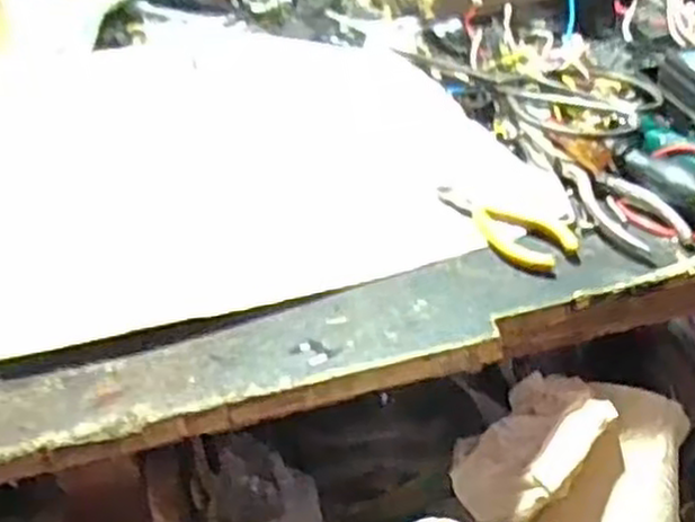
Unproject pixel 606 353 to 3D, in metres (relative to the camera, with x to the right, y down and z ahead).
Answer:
(0.185, 0.065, 0.577)

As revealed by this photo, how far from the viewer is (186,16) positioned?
75.6 centimetres

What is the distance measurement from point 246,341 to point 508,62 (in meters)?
0.322

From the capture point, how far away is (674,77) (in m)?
0.544

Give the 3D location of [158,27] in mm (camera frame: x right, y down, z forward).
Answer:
(-144, -183, 746)

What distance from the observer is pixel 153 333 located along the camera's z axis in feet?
1.449

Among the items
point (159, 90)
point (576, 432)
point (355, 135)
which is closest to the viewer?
point (576, 432)

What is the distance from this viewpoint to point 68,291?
49.4 cm

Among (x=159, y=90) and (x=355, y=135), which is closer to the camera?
(x=355, y=135)

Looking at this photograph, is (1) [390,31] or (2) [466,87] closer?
(2) [466,87]

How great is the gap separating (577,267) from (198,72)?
32.7 cm

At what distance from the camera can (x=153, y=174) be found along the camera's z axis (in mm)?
576

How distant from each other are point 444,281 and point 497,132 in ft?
0.509

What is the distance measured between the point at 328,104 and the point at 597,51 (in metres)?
0.224

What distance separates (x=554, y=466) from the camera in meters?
0.445

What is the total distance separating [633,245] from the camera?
472 millimetres

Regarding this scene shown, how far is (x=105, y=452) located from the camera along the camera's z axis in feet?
1.294

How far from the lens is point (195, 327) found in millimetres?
444

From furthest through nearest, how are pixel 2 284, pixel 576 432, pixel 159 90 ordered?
pixel 159 90 > pixel 2 284 > pixel 576 432

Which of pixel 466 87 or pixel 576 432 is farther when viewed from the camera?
pixel 466 87

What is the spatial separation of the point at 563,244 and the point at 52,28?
0.450 metres

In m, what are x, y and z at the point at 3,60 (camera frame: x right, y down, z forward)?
(-0.242, -0.141, 0.695)

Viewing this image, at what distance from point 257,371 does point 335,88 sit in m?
0.269
